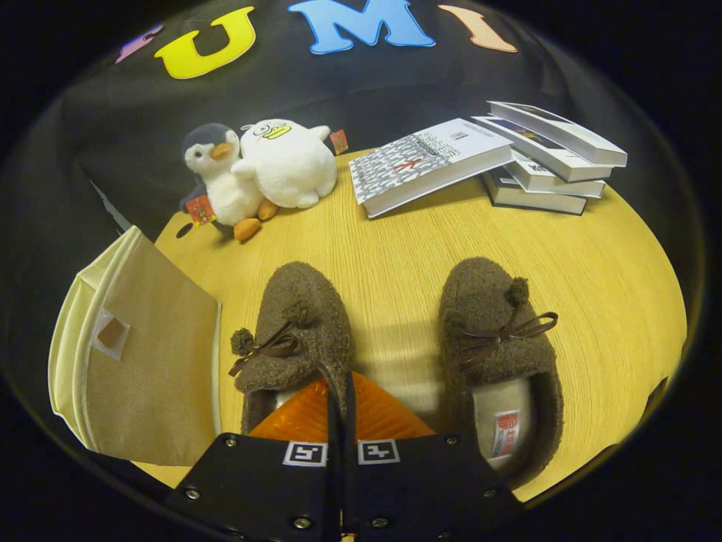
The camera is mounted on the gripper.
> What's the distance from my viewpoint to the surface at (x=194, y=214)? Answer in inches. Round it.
About 13in from the camera.
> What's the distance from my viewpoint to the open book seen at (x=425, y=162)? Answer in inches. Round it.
About 12in from the camera.
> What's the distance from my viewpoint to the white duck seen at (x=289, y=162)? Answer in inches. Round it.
About 13in from the camera.
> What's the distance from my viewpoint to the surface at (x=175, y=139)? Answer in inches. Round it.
About 19in from the camera.
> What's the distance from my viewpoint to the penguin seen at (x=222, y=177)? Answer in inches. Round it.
About 13in from the camera.
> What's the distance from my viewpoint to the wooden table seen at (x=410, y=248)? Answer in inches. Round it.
About 12in from the camera.
